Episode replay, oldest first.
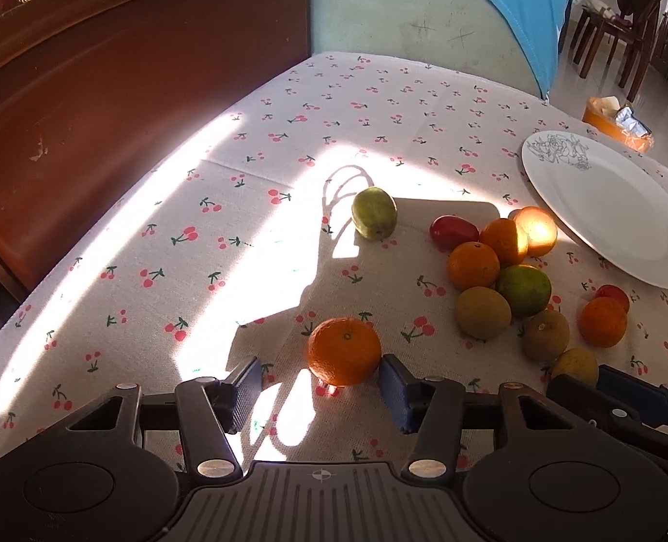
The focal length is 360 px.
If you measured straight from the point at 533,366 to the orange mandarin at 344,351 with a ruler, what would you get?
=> roughly 0.109 m
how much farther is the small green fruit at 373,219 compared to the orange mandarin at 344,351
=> It's 0.060 m farther away.
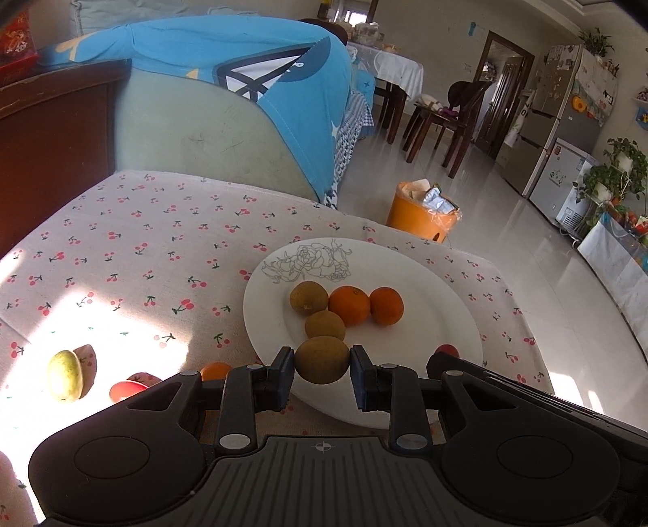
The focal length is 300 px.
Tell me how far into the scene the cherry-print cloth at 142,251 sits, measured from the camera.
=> Approximately 0.251 m.
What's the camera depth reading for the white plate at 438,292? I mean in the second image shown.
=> Somewhere near 0.292 m.
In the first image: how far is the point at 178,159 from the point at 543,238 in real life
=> Roughly 0.279 m in a straight line.
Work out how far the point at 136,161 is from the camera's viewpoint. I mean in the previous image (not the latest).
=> It's roughly 0.254 m from the lens.
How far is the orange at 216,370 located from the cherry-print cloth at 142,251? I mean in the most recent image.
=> That's roughly 0.164 m.
